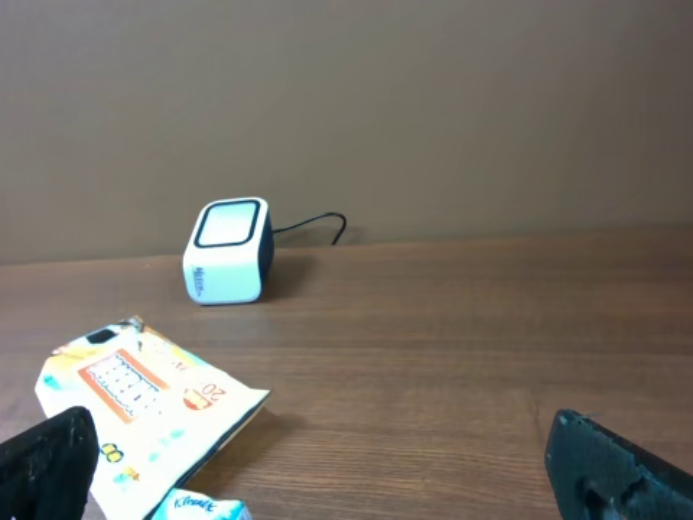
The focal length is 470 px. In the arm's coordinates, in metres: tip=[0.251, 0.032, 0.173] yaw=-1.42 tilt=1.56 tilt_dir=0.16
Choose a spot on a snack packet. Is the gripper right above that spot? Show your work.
Snack packet: at (168, 405)
Where the gripper would land: below the image
Offset right in the image ≈ -0.137 m
Offset up in the image ≈ 0.193 m
Image right, in the arm's axes = (cos(yaw), sin(yaw)) = (cos(-1.42), sin(-1.42)) = (0.150, -0.989)
Image up, in the arm's axes = (-sin(yaw), cos(yaw)) = (0.989, 0.150)
Move = offset right × image right + offset up × image up = -0.137 × (0.150, -0.989) + 0.193 × (0.989, 0.150) = (0.170, 0.164) m
New position = tip + move = (0.251, 0.032) + (0.170, 0.164) = (0.421, 0.196) m
Length of the move = √(0.170² + 0.164²) = 0.236 m
Lined up (within 0.02 m)? 0.236 ≥ 0.02, so no
